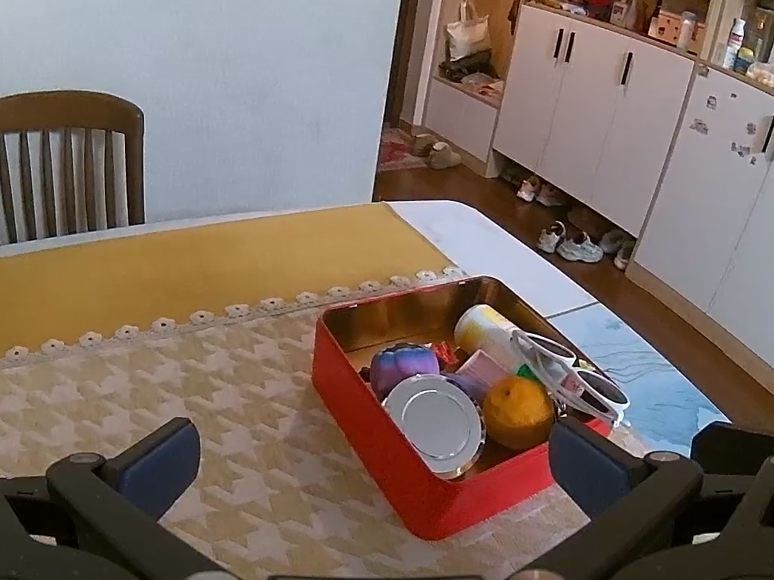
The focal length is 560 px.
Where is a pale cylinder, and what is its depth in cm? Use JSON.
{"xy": [481, 327], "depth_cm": 45.0}
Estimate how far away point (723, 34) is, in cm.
160.7
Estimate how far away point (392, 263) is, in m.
0.606
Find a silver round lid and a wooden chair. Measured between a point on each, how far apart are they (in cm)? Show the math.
Silver round lid: at (435, 421), depth ≈ 35.7 cm
Wooden chair: at (52, 165), depth ≈ 104.4 cm
Difference in the image plane ≈ 83.1 cm
Depth difference = 104.4 - 35.7 = 68.7 cm
Total distance = √(difference in the image plane² + depth difference²) = √(83.1² + 68.7²) = 107.8 cm
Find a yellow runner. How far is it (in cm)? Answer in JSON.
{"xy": [123, 279], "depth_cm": 51.0}
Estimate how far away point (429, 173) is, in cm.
286.5
